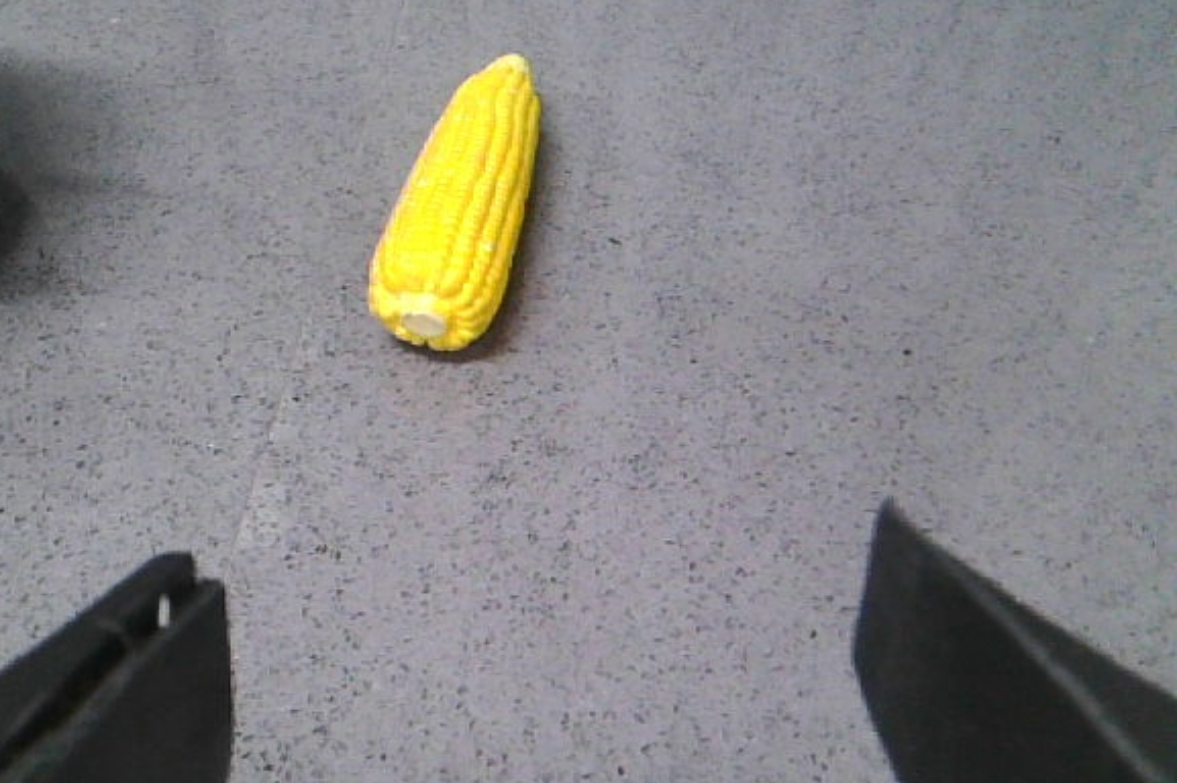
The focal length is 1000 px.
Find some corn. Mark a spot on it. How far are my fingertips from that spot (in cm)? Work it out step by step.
Where the fingertips would meet: pixel (543, 616), depth ≈ 11.7 cm
Corn: pixel (439, 268), depth ≈ 36.1 cm
Ahead = object depth - fingertip depth = 36.1 - 11.7 = 24.4 cm
Right of the fingertips ≈ -3.1 cm
Down from the fingertips ≈ -5.8 cm
Straight-line distance = √(ahead² + right² + down²) = √(24.4² + (-3.1)² + (-5.8)²) = 25.3 cm
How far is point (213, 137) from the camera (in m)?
0.484
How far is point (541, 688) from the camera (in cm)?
29.8
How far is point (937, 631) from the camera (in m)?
0.095
